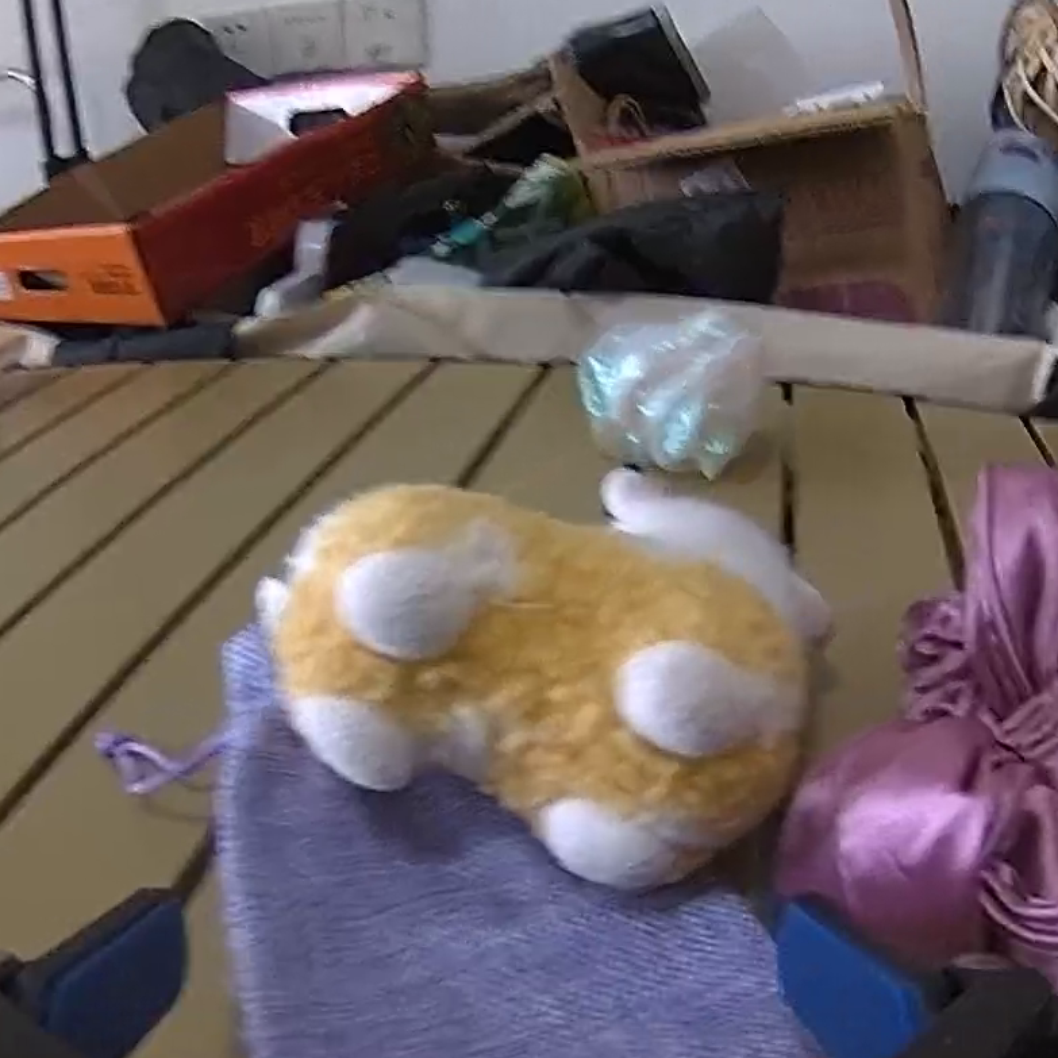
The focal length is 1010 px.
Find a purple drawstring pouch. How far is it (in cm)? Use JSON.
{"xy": [485, 991], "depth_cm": 17.3}
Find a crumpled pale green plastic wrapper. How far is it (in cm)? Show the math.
Position in the image: (670, 389)
Opposite edges: (587, 413), (766, 384)
Size in the image = √((766 - 587)² + (413 - 384)²) = 181 px
Actual size ≈ 6.7 cm
Depth = focal length × actual size / size in the image = 1010 × 6.7 / 181 = 37.4 cm
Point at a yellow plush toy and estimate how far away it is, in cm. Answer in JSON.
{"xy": [553, 680], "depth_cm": 17.8}
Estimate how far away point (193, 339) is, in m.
0.586
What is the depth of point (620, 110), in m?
0.731
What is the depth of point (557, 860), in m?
0.199
